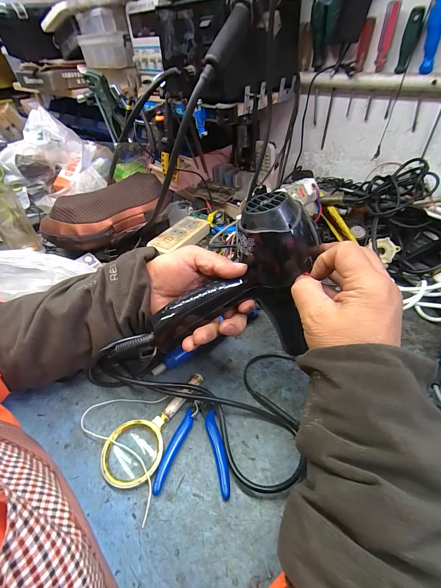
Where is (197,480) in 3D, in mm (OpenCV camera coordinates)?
(-25, 206, 294)

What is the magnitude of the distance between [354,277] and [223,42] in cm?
41.0

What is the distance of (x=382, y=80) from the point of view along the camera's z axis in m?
0.512

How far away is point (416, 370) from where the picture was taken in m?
0.206

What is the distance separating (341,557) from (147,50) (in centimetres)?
89.0

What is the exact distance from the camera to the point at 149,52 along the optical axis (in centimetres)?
62.2

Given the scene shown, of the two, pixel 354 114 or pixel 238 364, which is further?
pixel 354 114

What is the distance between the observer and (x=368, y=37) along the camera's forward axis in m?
0.499

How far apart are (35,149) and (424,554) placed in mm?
921

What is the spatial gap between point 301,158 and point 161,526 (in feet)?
2.689

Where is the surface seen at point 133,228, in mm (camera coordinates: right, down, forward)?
(-193, -144, 589)

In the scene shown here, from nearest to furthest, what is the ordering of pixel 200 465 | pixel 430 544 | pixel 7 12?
pixel 430 544 < pixel 200 465 < pixel 7 12

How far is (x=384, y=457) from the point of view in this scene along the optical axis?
6.63 inches

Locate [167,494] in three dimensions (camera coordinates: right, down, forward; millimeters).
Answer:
(-57, 214, 284)

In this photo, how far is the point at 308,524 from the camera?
176 mm

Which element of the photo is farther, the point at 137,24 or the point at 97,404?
the point at 137,24

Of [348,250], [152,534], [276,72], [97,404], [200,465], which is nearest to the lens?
[348,250]

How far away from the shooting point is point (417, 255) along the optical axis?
1.800ft

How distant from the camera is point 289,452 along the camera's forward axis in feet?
1.015

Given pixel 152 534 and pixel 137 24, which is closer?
pixel 152 534

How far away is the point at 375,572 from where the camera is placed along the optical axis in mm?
147

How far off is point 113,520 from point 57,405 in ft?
0.538

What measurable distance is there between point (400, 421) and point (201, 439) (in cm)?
22.6
